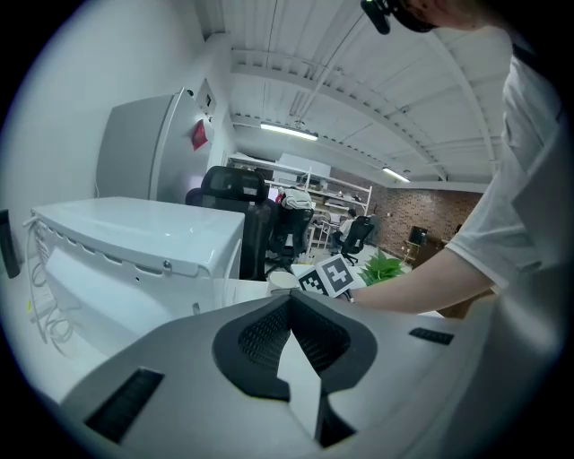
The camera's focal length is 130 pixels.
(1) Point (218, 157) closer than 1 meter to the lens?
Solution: Nope
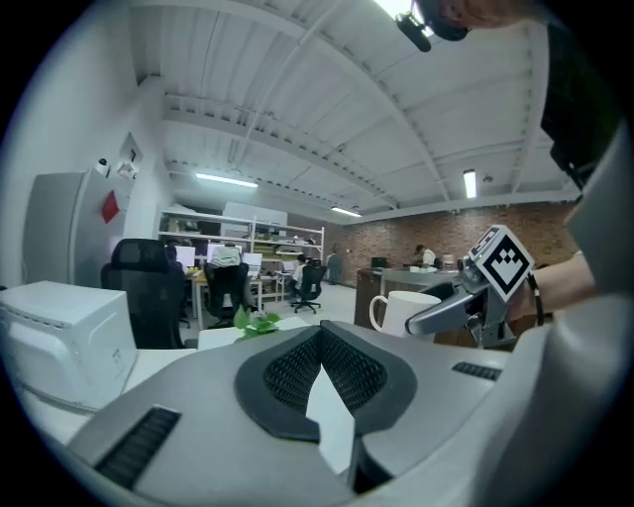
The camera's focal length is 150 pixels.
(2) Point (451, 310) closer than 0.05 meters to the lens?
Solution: Nope
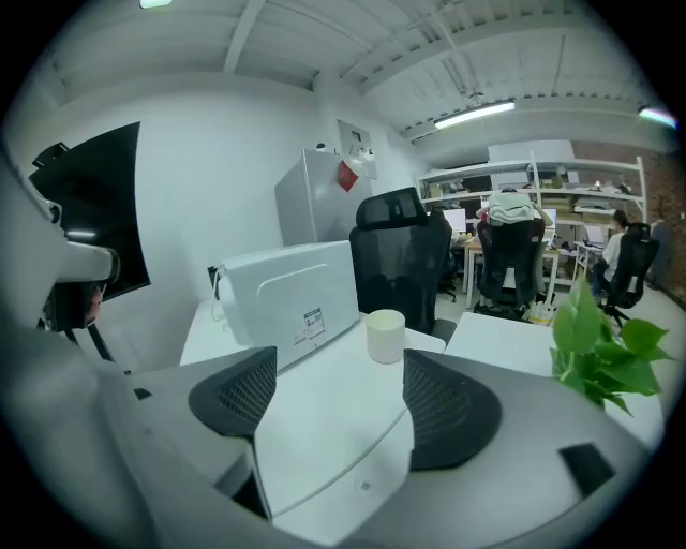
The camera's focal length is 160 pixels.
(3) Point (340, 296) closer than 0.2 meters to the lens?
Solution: Nope
